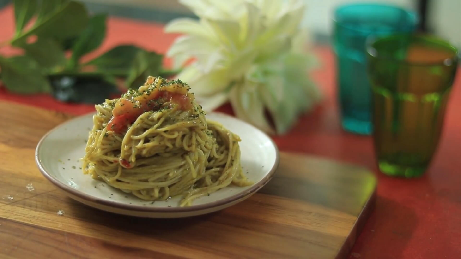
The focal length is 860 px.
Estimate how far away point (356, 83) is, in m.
0.880
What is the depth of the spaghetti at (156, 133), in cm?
70.0
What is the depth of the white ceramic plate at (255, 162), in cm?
70.7
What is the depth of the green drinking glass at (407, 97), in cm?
77.6
